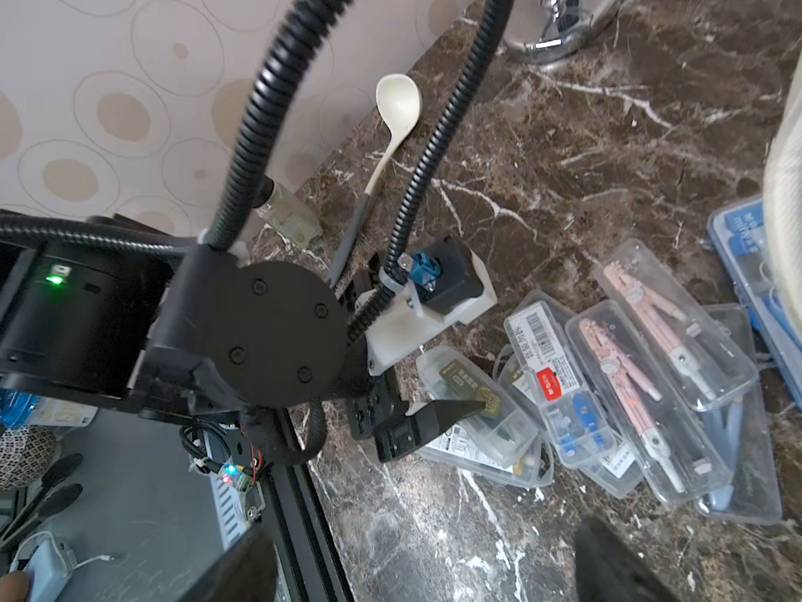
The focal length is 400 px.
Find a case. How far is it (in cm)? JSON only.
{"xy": [710, 370], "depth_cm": 26.7}
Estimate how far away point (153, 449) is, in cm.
57.3
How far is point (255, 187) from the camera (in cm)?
12.6
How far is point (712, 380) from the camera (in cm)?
26.5
